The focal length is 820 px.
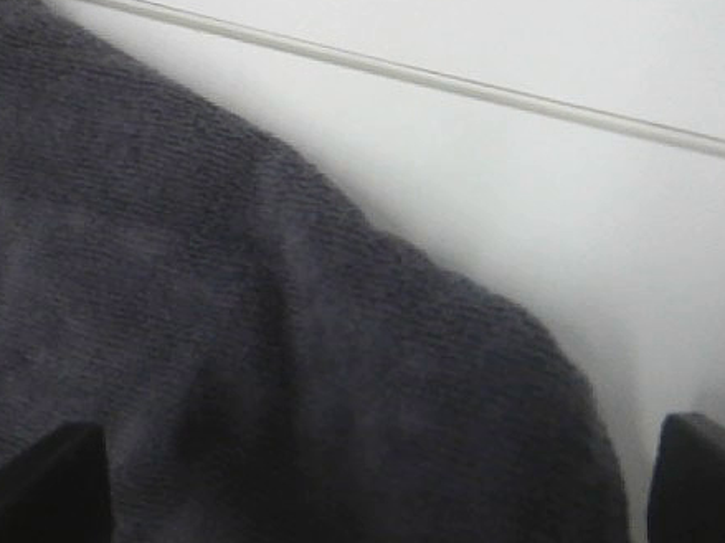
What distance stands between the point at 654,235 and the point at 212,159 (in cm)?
8.1

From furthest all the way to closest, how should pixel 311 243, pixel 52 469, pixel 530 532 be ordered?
pixel 311 243 > pixel 530 532 > pixel 52 469

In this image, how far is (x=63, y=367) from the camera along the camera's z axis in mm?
155

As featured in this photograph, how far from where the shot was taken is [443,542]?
0.418 feet

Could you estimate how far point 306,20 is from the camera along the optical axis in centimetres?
16.4

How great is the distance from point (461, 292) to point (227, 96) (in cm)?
6.5

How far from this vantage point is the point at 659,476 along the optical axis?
11.5 centimetres

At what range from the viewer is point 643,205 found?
0.14 meters

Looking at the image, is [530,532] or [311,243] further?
[311,243]

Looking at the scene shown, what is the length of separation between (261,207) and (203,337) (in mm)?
26

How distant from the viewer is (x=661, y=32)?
14.9 cm

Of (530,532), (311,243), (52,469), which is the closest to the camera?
(52,469)

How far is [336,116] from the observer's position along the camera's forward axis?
0.16m

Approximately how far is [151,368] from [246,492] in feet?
0.09

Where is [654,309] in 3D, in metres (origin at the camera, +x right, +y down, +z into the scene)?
(0.050, 0.006, 0.141)

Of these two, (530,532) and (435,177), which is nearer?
(530,532)

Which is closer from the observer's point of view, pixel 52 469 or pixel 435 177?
pixel 52 469

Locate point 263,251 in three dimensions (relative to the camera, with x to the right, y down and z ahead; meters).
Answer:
(-0.018, -0.004, 0.150)

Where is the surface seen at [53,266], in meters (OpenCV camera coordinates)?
(-0.059, -0.001, 0.160)

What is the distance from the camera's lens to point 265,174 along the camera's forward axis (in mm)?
151

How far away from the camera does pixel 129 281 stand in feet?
0.51

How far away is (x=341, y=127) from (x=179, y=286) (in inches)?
1.69
